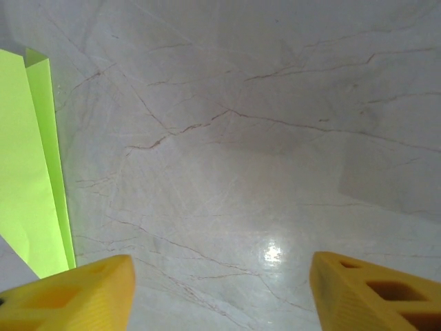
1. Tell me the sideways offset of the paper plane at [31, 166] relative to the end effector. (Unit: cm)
12.3 centimetres left to line up with the paper plane at [31, 166].
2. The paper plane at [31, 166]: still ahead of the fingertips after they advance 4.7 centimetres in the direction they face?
yes
